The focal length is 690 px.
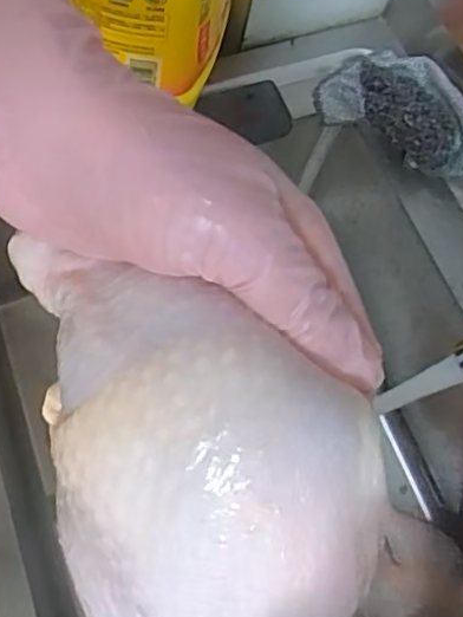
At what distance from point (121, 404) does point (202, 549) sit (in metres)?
0.035

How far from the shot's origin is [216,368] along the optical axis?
155mm

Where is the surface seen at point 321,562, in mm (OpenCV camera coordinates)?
(19, 53, 160)

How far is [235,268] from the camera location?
0.526 feet

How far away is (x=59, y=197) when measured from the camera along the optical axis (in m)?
0.162

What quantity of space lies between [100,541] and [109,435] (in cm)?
3.2

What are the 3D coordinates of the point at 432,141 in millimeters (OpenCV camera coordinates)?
(188, -157, 649)

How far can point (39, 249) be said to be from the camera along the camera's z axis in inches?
7.91

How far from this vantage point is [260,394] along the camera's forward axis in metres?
0.153

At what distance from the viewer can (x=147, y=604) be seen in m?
0.171

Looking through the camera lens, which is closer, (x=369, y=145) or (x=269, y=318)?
(x=269, y=318)

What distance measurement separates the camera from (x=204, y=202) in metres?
0.154

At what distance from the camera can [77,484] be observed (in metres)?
0.166

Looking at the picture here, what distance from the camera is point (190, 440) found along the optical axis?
0.503 ft

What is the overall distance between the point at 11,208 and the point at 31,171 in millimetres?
20

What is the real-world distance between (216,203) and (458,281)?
1.730ft

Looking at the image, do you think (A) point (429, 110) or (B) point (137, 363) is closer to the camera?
(B) point (137, 363)

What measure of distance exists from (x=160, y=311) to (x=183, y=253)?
0.61 inches

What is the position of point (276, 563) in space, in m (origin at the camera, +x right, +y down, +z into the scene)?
(0.009, 0.053, 0.158)

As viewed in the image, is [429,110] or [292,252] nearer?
[292,252]
